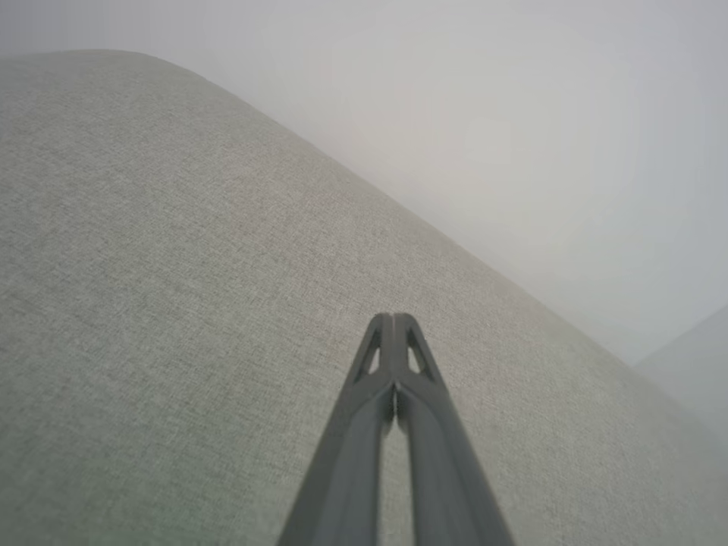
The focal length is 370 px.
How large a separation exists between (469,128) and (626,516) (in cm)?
48.6

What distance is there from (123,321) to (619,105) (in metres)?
0.615

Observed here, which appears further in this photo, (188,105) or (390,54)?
(390,54)

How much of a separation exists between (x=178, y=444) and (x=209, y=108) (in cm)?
32.0

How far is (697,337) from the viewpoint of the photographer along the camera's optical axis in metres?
0.716

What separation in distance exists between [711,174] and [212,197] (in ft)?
2.287

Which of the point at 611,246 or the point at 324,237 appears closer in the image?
the point at 324,237

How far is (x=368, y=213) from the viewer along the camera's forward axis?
37.2 cm

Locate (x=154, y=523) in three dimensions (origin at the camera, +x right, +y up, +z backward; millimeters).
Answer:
(-79, -95, -147)

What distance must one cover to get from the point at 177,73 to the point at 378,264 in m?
0.309

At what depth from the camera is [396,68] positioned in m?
0.506

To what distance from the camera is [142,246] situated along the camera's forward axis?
216 mm

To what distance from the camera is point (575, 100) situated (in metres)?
0.489

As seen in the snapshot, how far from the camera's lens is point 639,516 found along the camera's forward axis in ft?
0.889

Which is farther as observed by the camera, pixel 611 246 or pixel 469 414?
pixel 611 246

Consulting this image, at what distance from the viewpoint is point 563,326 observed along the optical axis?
17.43 inches

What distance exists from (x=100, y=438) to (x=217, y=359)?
55mm

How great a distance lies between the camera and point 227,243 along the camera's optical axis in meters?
0.247

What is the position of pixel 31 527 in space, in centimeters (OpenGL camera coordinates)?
(-11.3, -8.7, -13.1)

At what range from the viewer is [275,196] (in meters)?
0.310

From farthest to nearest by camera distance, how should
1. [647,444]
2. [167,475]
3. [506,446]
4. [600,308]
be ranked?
[600,308]
[647,444]
[506,446]
[167,475]

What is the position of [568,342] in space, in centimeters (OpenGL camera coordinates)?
(23.6, -8.1, -41.4)

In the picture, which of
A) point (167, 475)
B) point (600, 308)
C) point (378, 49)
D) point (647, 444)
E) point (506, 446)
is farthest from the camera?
point (600, 308)
